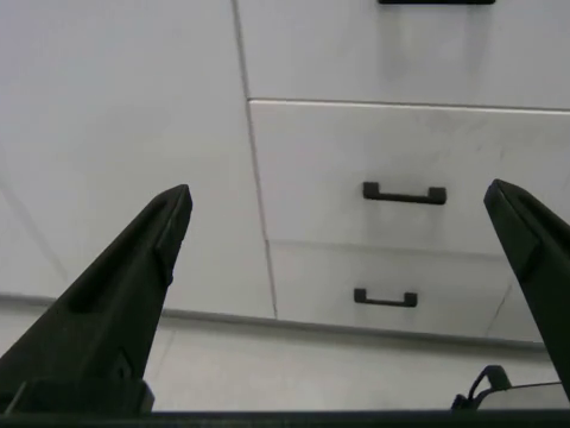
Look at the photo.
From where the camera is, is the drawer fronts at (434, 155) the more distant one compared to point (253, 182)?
no

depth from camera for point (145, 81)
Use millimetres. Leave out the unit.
461

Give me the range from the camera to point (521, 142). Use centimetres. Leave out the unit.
41.9

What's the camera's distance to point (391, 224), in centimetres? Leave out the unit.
53.1

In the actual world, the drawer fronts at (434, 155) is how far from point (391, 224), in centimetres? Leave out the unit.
12.1

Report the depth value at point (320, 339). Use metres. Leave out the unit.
0.775

